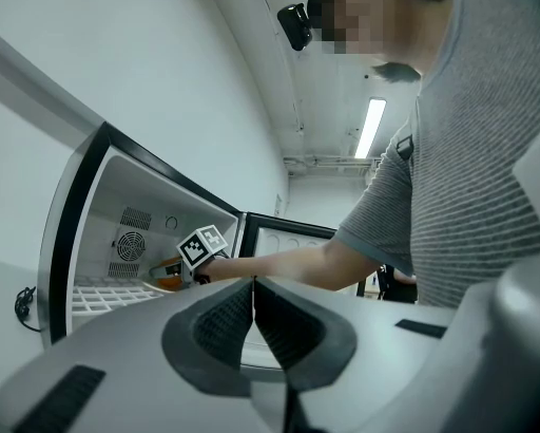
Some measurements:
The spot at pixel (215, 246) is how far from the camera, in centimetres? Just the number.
33.3
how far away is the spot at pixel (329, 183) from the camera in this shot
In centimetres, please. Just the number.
383.5
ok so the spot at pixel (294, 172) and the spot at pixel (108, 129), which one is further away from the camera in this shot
spot at pixel (294, 172)
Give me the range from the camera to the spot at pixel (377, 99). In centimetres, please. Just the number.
139.7
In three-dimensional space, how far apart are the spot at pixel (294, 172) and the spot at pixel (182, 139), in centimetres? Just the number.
329.1
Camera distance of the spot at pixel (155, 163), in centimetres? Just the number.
19.7
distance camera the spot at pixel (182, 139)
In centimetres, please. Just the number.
88.6
